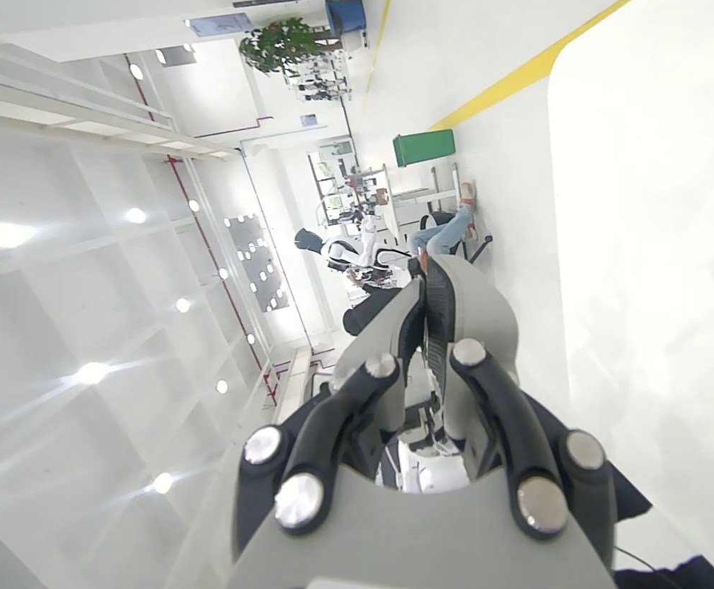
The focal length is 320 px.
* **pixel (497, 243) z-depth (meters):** 2.11
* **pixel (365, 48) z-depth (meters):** 4.88
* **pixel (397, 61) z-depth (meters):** 3.51
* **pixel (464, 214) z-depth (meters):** 2.28
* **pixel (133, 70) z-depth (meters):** 6.46
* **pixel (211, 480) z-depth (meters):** 6.00
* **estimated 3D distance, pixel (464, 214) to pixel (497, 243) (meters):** 0.35
